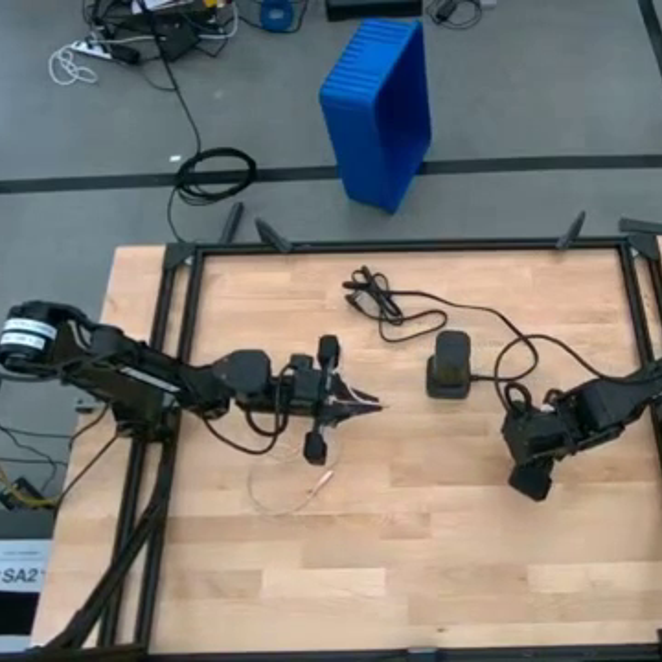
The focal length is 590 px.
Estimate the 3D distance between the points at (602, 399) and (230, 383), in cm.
49.2
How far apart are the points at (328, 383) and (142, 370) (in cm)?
25.5
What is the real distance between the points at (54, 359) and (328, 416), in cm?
35.3
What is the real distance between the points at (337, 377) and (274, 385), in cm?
9.1
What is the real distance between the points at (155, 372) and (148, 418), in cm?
16.2
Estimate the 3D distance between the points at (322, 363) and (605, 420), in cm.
41.4
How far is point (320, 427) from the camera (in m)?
0.854
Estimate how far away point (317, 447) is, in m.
0.816
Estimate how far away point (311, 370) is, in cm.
80.9
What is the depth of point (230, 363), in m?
0.790
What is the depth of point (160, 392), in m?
0.934
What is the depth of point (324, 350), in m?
0.872
